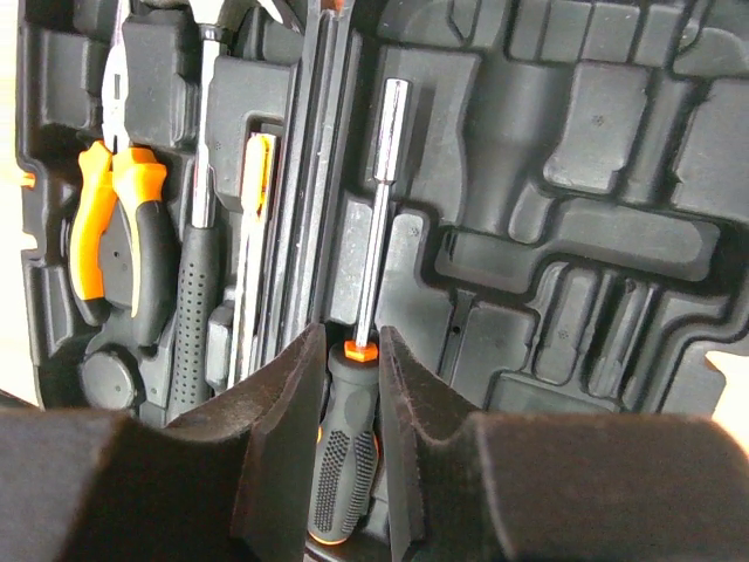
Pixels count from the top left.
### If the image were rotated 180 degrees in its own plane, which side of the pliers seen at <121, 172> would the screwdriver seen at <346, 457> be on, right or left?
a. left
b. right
a

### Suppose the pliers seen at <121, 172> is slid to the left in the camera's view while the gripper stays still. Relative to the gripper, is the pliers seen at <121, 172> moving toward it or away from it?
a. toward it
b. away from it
b

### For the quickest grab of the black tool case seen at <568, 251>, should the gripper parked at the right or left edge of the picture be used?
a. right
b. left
a

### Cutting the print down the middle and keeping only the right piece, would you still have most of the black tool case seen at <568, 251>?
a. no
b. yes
b

